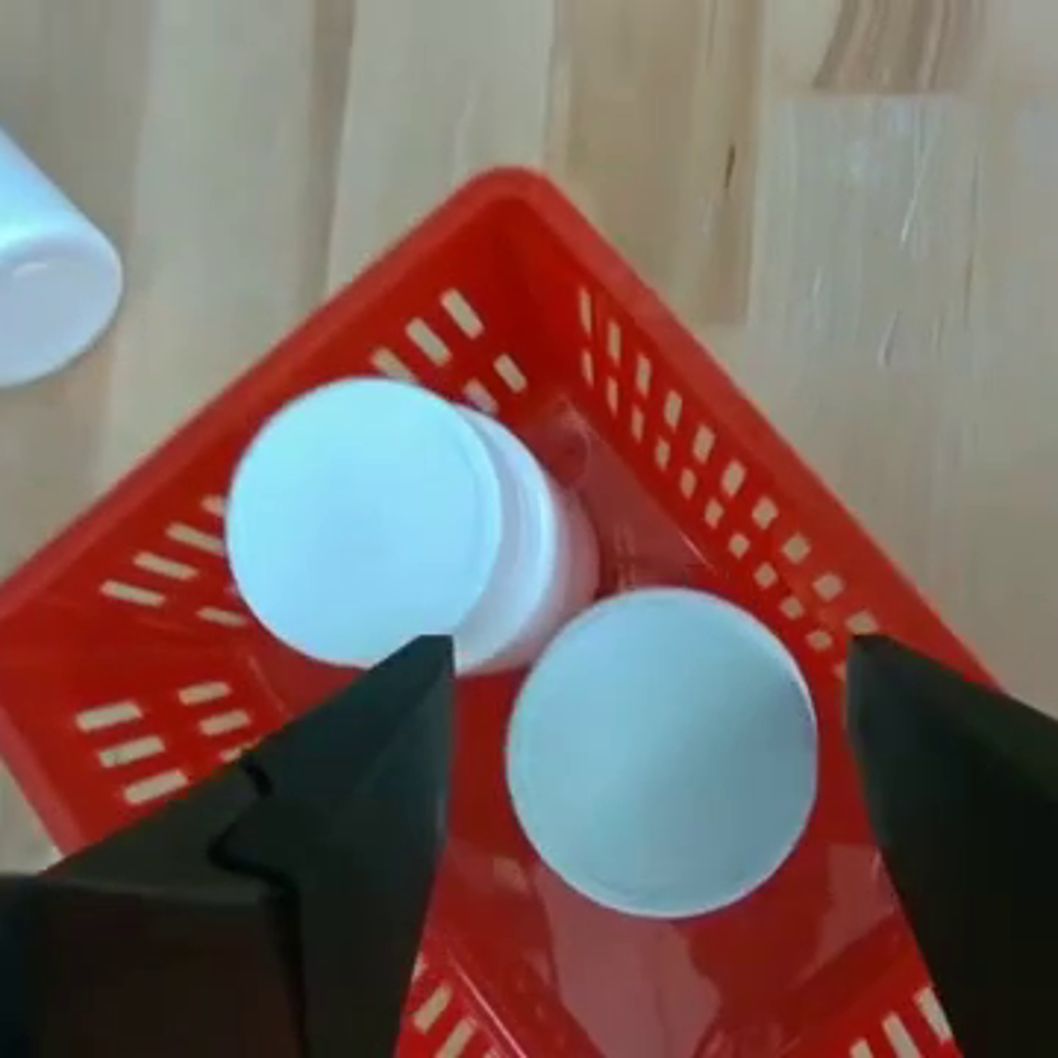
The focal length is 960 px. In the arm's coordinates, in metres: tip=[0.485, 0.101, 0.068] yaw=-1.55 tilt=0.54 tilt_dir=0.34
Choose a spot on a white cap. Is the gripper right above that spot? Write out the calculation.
White cap: pixel (662, 721)
Spot straight below the gripper: (674, 686)
Error right in the image ≈ -0.002 m
Error up in the image ≈ -0.004 m
Image right, in the arm's axes = (cos(yaw), sin(yaw)) = (cos(-1.55), sin(-1.55)) = (0.021, -1.000)
Image up, in the arm's axes = (-sin(yaw), cos(yaw)) = (1.000, 0.021)
Move = error right × image right + error up × image up = -0.002 × (0.021, -1.000) + (-0.004) × (1.000, 0.021) = (-0.004, 0.002) m
New position = tip + move = (0.485, 0.101) + (-0.004, 0.002) = (0.481, 0.103) m
Length of the move = √((-0.004)² + 0.002²) = 0.004 m
Lined up (within 0.02 m)? 0.004 < 0.02, so yes
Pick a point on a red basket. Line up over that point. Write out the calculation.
Red basket: pixel (127, 680)
Spot straight below the gripper: (674, 686)
Error right in the image ≈ -0.095 m
Error up in the image ≈ 0.000 m
Image right, in the arm's axes = (cos(yaw), sin(yaw)) = (cos(-1.55), sin(-1.55)) = (0.021, -1.000)
Image up, in the arm's axes = (-sin(yaw), cos(yaw)) = (1.000, 0.021)
Move = error right × image right + error up × image up = -0.095 × (0.021, -1.000) + 0.000 × (1.000, 0.021) = (-0.002, 0.095) m
New position = tip + move = (0.485, 0.101) + (-0.002, 0.095) = (0.483, 0.196) m
Length of the move = √((-0.002)² + 0.095²) = 0.095 m
Already lined up (within 0.02 m)? 0.095 ≥ 0.02, so no
